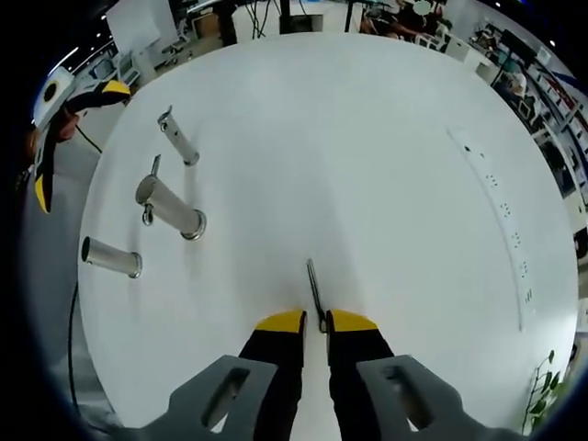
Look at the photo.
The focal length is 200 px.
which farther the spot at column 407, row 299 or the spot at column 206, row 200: The spot at column 206, row 200
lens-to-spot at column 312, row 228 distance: 15 centimetres
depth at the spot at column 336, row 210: 15 centimetres
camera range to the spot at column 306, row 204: 15 centimetres
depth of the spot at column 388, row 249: 14 centimetres
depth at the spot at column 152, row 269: 13 centimetres
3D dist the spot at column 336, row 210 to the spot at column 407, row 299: 9 centimetres
